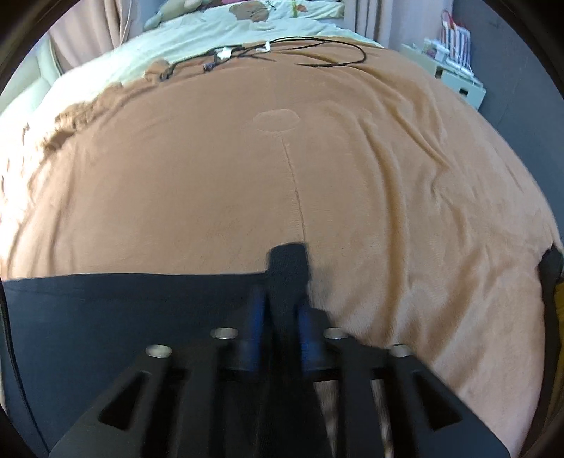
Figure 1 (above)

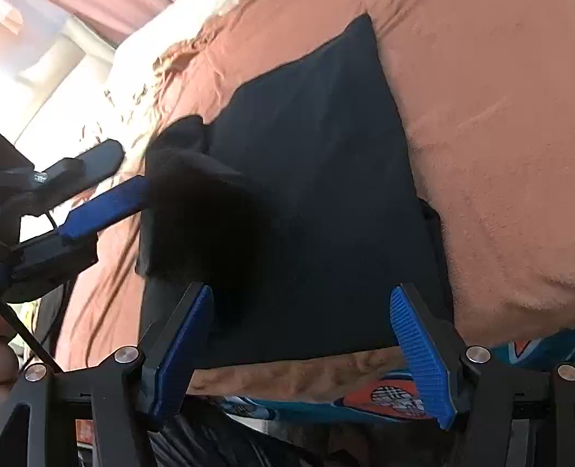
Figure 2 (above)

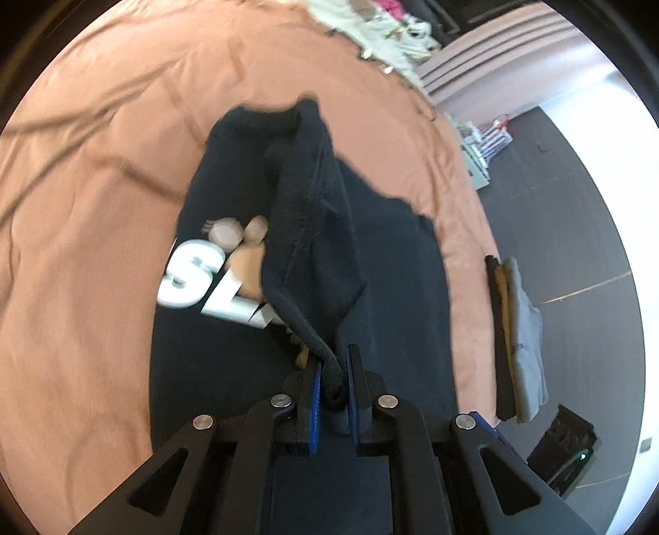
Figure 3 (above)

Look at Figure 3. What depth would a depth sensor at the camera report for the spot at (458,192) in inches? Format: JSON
{"result_in": 19.3}
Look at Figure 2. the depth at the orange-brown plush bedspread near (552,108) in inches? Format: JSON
{"result_in": 5.3}
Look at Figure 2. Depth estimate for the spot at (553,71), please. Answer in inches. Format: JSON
{"result_in": 5.5}
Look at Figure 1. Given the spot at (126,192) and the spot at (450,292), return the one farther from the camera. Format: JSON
{"result": "spot at (126,192)"}
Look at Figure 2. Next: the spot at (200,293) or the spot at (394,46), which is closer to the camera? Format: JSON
{"result": "spot at (200,293)"}
